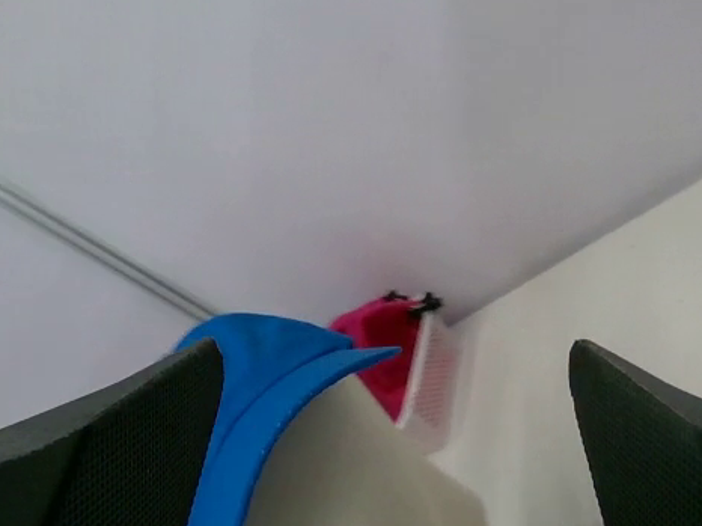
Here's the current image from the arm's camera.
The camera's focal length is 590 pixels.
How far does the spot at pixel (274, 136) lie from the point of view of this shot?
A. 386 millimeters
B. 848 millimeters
B
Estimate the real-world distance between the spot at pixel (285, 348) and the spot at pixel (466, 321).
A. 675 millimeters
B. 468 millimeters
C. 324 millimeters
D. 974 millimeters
A
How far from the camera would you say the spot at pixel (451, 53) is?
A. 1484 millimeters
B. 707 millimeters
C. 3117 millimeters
B
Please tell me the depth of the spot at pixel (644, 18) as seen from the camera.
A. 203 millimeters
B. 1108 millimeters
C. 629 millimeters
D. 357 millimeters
C
